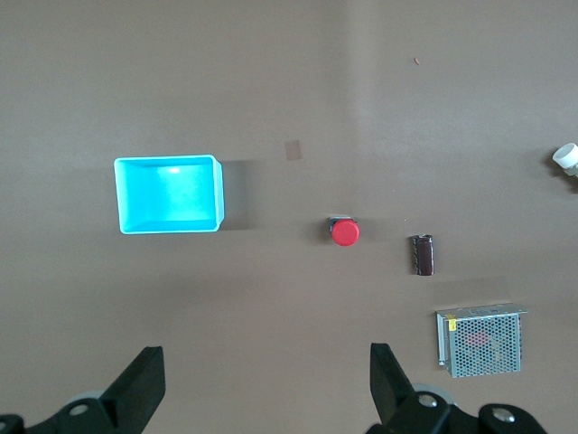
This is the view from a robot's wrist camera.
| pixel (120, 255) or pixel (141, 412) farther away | Pixel (120, 255). |
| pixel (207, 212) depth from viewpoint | 22.4 in. |
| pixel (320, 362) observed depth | 23.4 in. |
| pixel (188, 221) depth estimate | 22.2 in. |
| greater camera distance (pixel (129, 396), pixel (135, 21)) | Pixel (135, 21). |
